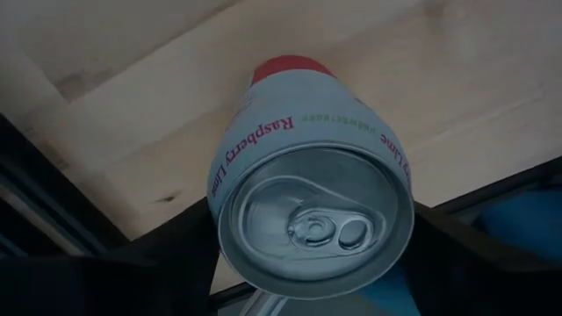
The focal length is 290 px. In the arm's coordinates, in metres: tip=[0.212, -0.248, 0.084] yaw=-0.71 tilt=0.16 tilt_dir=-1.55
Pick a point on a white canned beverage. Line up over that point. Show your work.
White canned beverage: at (311, 202)
Where the gripper would land: (309, 210)
Error right in the picture: about -0.005 m
Error up in the picture: about 0.021 m
Picture right, in the arm's axes = (cos(yaw), sin(yaw)) = (cos(-0.71), sin(-0.71)) = (0.758, -0.652)
Picture up, in the arm's axes = (-sin(yaw), cos(yaw)) = (0.652, 0.758)
Move = error right * picture right + error up * picture up = -0.005 * (0.758, -0.652) + 0.021 * (0.652, 0.758) = (0.010, 0.019) m
New position = tip + move = (0.212, -0.248) + (0.010, 0.019) = (0.222, -0.229) m
Length of the move = sqrt(0.010^2 + 0.019^2) = 0.021 m
Lined up before moving (within 0.02 m)? 0.021 >= 0.02, so no
